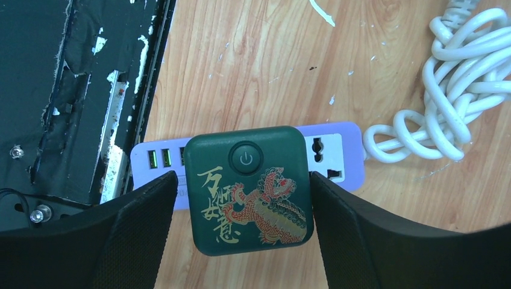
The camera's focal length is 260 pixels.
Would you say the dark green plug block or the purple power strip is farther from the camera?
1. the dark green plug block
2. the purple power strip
2
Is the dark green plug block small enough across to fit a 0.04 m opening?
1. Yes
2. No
2
